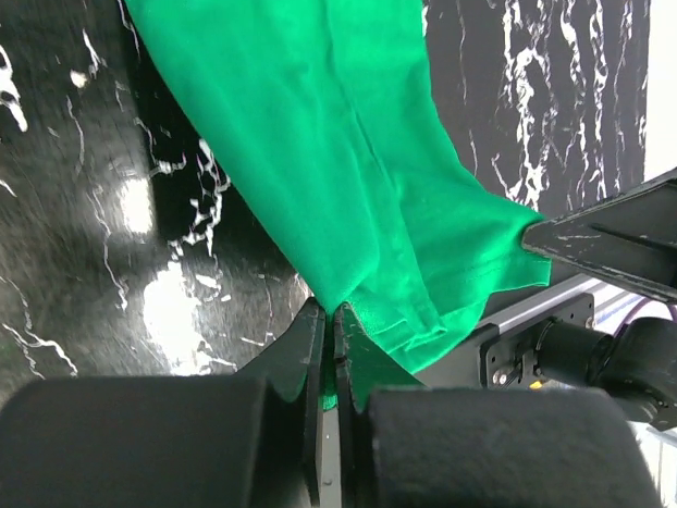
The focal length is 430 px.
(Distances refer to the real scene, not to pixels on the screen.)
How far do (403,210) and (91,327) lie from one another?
0.188 metres

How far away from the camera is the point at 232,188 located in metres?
0.261

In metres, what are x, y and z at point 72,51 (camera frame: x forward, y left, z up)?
(0.208, 0.132, 0.100)

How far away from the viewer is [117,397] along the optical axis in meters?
0.033

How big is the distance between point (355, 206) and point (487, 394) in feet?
0.649

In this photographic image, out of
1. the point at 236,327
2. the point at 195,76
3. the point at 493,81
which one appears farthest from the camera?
the point at 493,81

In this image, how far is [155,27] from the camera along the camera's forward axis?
0.217 m

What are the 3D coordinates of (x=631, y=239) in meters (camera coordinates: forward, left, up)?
(0.217, -0.151, 0.007)

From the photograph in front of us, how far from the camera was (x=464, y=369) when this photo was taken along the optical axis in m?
0.401

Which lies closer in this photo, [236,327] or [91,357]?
[91,357]

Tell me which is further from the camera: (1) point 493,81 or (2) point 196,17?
(1) point 493,81

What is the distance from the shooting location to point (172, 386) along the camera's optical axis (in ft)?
0.113

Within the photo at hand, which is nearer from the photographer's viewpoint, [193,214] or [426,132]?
[193,214]

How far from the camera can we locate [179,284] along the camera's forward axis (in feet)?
0.820

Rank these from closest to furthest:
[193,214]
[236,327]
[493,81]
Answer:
[193,214] < [236,327] < [493,81]

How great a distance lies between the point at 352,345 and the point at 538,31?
1.405 feet

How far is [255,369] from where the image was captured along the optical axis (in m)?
0.085

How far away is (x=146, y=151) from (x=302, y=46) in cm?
11.4

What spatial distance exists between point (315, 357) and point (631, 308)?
642 millimetres

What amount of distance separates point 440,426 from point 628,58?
0.622 m

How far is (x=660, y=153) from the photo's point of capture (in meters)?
0.578

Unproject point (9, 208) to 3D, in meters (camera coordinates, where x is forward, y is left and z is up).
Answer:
(0.202, 0.159, 0.022)

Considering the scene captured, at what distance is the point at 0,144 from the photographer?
0.648 ft
